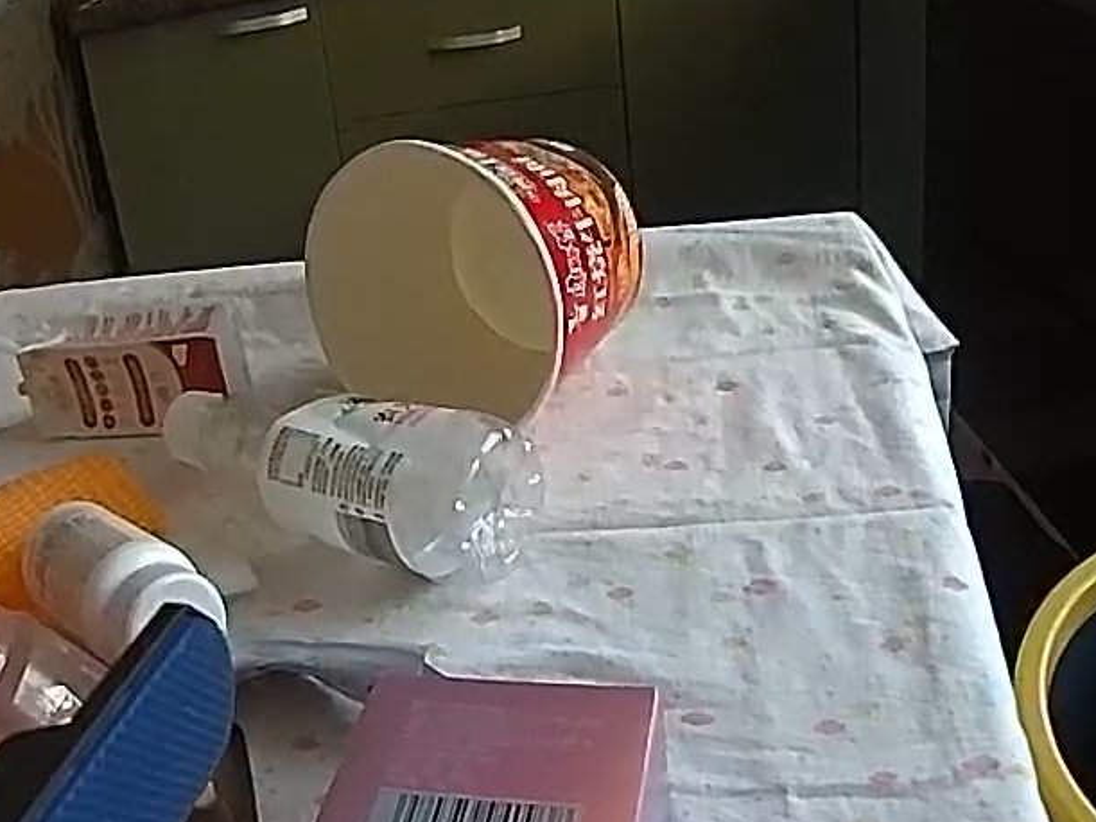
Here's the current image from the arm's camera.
Suppose a robot drags the white bottle @ 92,573 a little to the right. Relative to the image, is that away from the centre or toward the centre?
a) away from the centre
b) toward the centre
=> b
After rotating this photo by 180 degrees, is the plastic bottle @ 431,492 to the left or right of the white bottle @ 92,573?
a) right
b) left
=> b
